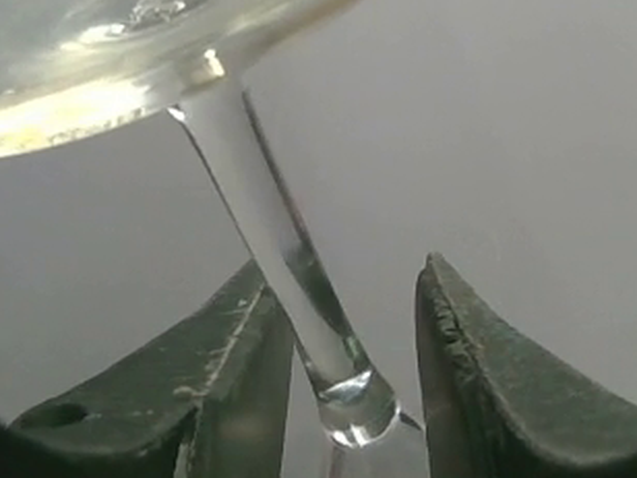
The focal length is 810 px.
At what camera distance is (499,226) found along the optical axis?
2.444 ft

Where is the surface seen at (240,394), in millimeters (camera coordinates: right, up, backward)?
(-8, -16, -86)

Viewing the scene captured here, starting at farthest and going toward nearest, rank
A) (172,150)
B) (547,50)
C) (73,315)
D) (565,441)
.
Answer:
(73,315)
(172,150)
(547,50)
(565,441)

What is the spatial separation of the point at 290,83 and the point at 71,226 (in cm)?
25.5

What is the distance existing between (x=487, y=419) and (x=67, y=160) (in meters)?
0.733

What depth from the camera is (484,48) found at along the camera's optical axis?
0.684 meters

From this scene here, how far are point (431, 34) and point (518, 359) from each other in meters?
0.623

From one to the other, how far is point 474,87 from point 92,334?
44.0 cm

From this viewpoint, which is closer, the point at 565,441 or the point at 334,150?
the point at 565,441

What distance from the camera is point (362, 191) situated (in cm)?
73.7

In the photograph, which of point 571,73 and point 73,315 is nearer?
point 571,73

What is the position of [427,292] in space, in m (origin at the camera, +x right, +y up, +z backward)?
(0.016, -0.008, -0.119)

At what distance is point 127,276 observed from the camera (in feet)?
2.614

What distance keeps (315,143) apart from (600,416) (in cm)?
65.7

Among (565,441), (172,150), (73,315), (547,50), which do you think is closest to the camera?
(565,441)

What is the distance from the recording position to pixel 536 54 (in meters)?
0.684

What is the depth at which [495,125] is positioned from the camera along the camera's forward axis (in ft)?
2.326

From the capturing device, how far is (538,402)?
0.259 feet

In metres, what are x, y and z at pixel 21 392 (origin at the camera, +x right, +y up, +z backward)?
(-0.296, -0.151, -0.842)

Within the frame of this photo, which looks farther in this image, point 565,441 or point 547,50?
point 547,50

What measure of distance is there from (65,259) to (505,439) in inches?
30.28

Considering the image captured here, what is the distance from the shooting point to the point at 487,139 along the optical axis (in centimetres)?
71.4

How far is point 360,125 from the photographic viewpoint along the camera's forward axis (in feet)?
2.344
